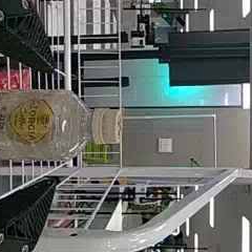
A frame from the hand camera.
Does the gap between the lens and pixel (x=200, y=144) exceed 3.5 meters? Answer yes or no. Answer: no
Does the gap between the lens and pixel (x=196, y=157) exceed 1 meter? Answer yes or no. Answer: yes
Does the gap between the lens and pixel (x=213, y=140) exceed 1 meter? Answer yes or no. Answer: yes
Does the gap between the lens and pixel (x=221, y=148) exceed 1.1 meters? Answer yes or no. Answer: yes
Does the gap between the lens and pixel (x=187, y=113) exceed 0.82 meters? Answer yes or no. Answer: yes
Does the gap between the lens and pixel (x=70, y=138) exceed 0.13 meters? Answer yes or no. Answer: yes
Can you estimate how far pixel (x=196, y=157) is from pixel (x=221, y=148)? Answer: Roughly 0.23 meters in a straight line.
please estimate depth for pixel (x=173, y=53) Answer: It's roughly 1.28 meters from the lens.
